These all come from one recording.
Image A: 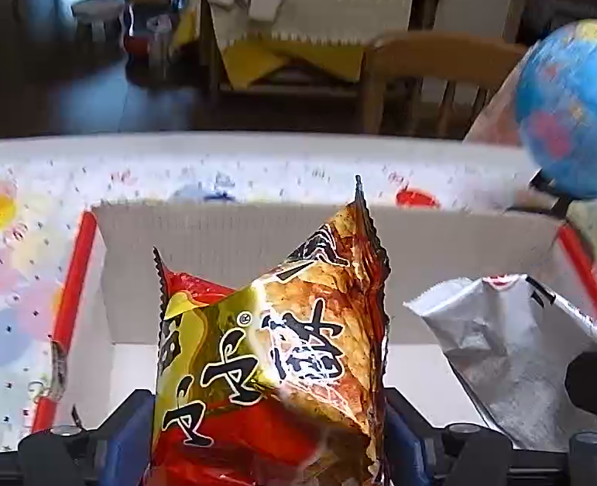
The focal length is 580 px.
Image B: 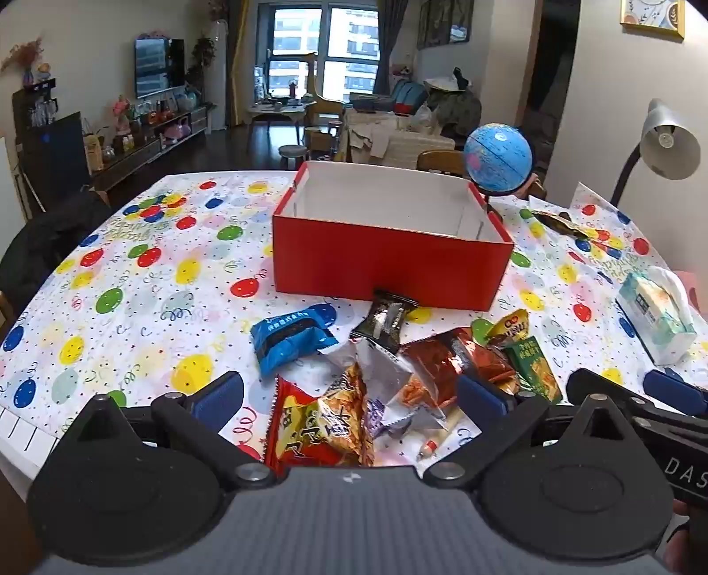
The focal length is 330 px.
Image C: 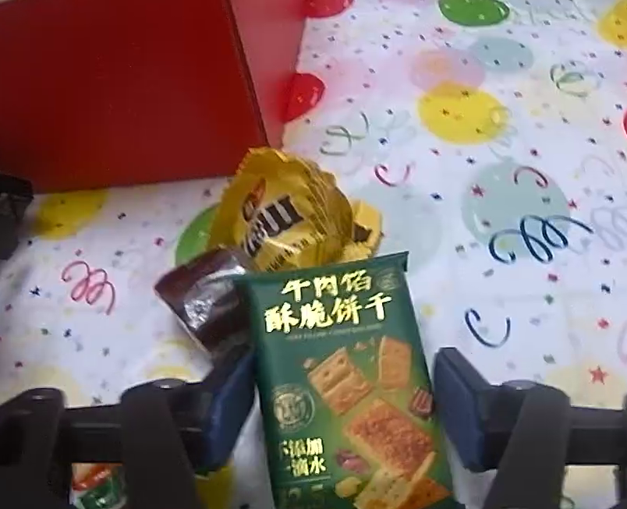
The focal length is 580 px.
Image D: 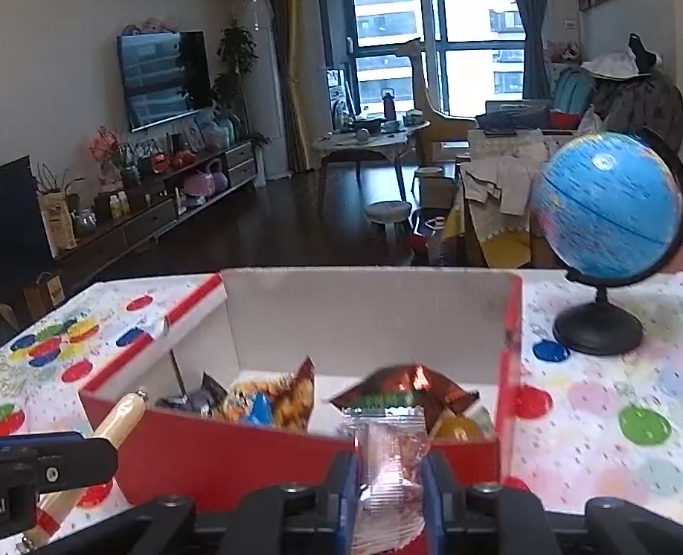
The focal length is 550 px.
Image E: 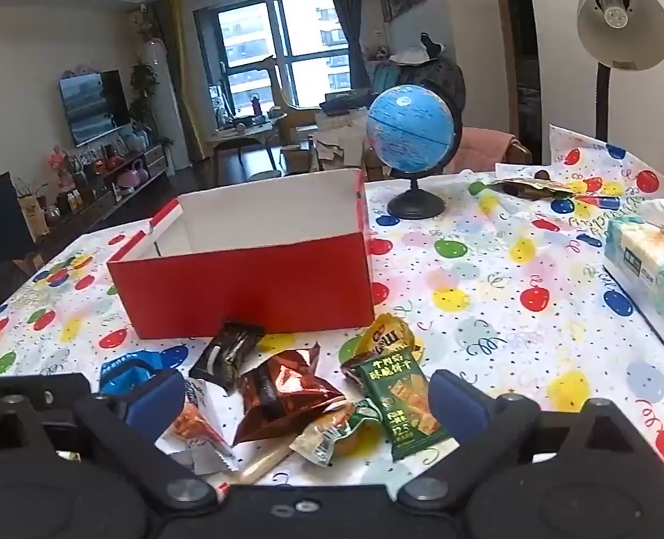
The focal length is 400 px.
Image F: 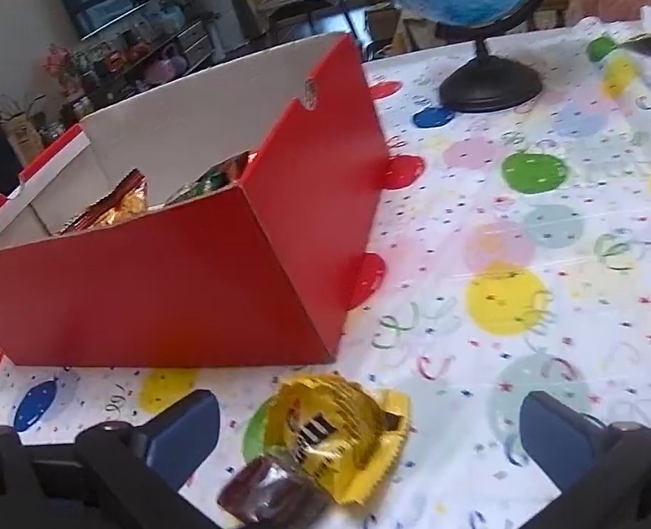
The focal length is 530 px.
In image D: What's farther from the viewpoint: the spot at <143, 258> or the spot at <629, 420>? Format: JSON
{"value": "spot at <143, 258>"}
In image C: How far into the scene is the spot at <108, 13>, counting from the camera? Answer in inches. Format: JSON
{"value_in": 7.6}
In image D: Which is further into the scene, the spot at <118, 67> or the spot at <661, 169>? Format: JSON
{"value": "spot at <118, 67>"}
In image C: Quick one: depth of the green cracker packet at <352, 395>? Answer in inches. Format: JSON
{"value_in": 5.0}
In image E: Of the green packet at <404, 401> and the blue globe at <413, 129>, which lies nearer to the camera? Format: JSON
{"value": "green packet"}
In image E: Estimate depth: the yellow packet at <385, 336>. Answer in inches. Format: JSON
{"value_in": 13.7}
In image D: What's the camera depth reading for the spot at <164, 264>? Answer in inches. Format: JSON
{"value_in": 127.1}
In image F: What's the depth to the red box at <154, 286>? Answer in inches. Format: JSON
{"value_in": 9.8}
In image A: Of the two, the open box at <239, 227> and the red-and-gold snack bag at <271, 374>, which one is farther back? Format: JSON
{"value": "open box"}
